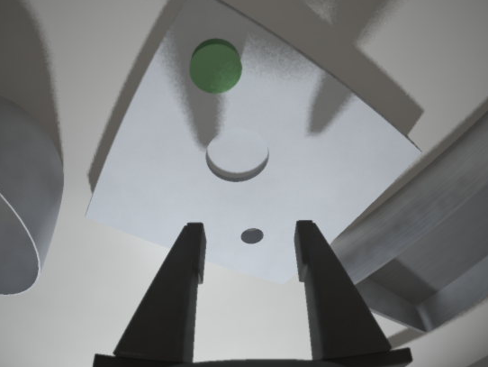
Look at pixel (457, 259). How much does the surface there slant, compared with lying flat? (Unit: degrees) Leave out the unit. 0
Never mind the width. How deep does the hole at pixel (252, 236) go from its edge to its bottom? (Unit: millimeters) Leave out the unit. 11
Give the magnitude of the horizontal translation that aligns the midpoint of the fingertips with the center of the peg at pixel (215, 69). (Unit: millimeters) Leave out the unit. 68
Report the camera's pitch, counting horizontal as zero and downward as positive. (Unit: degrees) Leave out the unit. 52
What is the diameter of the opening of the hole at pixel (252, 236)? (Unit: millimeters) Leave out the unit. 14
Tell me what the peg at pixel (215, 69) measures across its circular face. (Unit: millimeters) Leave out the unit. 21
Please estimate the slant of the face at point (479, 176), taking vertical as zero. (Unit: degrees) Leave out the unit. 0
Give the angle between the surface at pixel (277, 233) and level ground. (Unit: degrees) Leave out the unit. 0
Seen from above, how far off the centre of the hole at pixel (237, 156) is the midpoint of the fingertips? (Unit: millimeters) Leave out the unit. 18
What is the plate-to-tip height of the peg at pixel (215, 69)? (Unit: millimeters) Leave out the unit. 12
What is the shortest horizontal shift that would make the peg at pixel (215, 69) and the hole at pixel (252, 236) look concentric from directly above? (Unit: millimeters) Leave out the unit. 110
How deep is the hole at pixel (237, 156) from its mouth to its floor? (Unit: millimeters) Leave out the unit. 4
